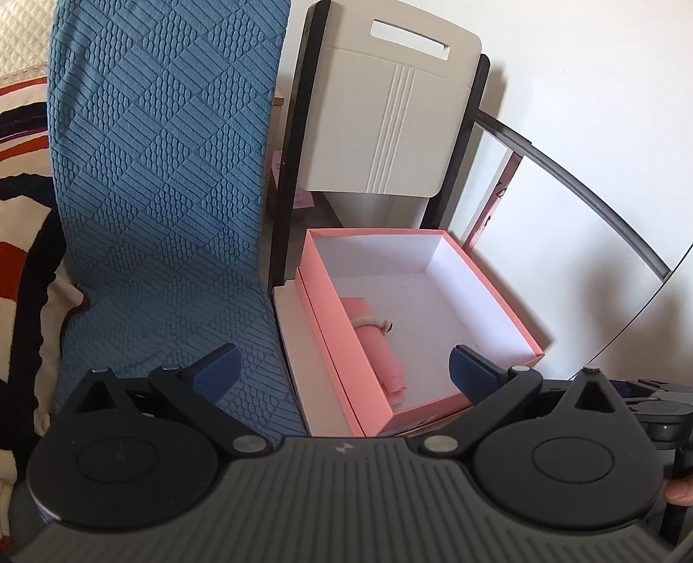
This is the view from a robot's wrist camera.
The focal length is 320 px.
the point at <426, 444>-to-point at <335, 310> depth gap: 14.9 in
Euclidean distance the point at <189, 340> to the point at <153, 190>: 9.3 in
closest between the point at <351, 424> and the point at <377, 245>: The point at <351, 424>
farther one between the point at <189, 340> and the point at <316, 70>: The point at <189, 340>
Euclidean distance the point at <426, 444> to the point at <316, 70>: 17.9 in
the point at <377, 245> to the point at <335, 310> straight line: 8.6 in
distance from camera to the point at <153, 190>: 16.5 in
